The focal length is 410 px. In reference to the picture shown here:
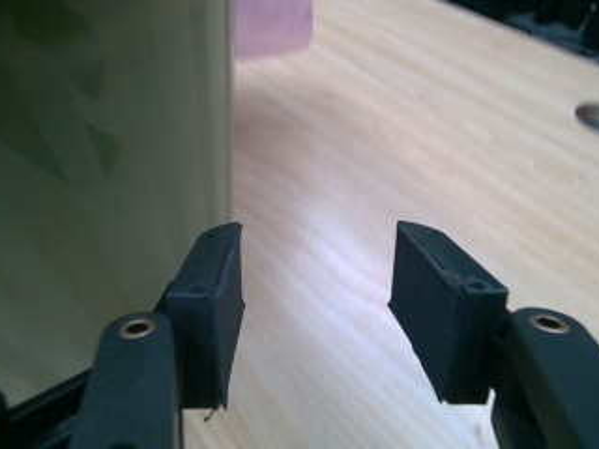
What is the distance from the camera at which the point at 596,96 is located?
1.223ft

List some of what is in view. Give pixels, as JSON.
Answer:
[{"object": "bin wall", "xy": [49, 141]}]

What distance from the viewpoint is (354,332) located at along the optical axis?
217 millimetres

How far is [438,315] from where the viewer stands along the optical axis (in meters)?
0.07

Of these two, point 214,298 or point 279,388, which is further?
point 279,388

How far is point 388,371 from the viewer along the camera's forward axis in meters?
0.20

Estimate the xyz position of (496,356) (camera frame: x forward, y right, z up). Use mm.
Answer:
(67, 32, -22)

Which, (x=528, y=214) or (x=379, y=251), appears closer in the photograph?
(x=379, y=251)

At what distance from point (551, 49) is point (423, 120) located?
20.4 centimetres

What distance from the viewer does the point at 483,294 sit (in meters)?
0.07

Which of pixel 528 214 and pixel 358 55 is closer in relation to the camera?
pixel 528 214

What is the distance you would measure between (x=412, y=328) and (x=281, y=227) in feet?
0.59

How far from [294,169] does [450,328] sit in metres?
0.23

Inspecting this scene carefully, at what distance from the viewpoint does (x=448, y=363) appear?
0.07 m

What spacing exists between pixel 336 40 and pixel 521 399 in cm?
42.0

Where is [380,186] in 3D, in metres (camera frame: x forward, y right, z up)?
(0.287, 0.057, 0.027)

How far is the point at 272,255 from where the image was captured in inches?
9.67

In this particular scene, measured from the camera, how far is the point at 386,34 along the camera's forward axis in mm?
434
